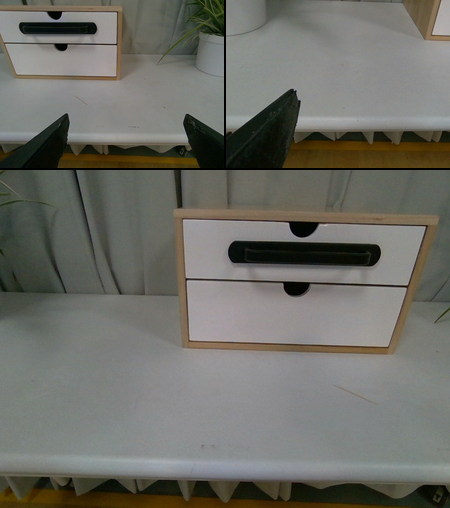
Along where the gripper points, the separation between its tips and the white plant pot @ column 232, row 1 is 32.5 cm.
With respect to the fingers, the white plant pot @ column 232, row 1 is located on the left.
